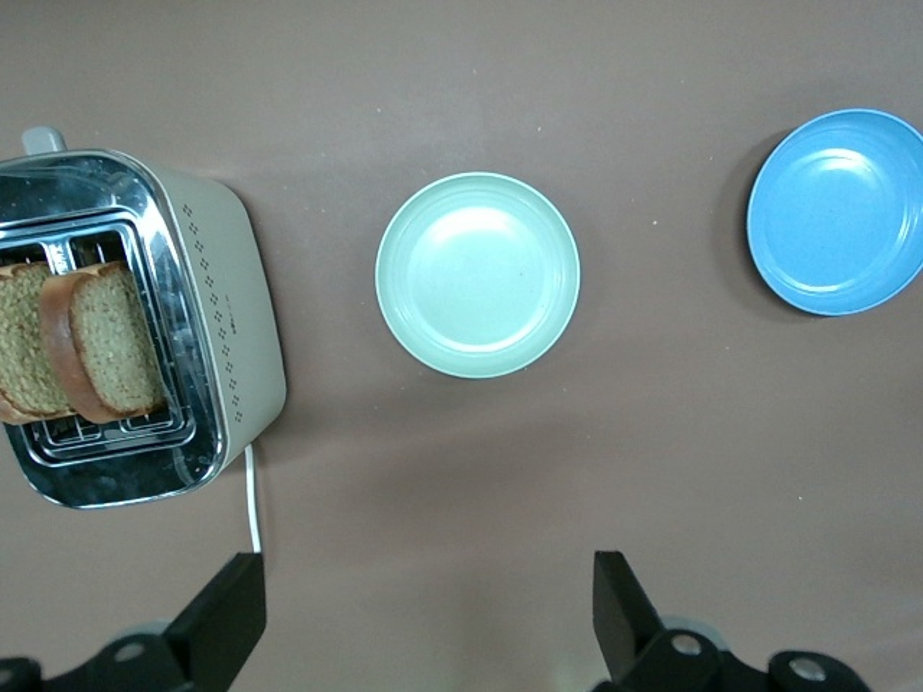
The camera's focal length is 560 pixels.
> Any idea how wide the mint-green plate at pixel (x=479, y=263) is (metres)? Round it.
about 0.20 m
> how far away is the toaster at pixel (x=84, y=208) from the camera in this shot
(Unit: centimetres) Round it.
about 36 cm
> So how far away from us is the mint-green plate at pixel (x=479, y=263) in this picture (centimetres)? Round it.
about 56 cm
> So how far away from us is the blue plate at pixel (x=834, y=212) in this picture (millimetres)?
about 556 mm
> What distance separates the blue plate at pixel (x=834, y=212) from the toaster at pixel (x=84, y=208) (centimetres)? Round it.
about 65 cm
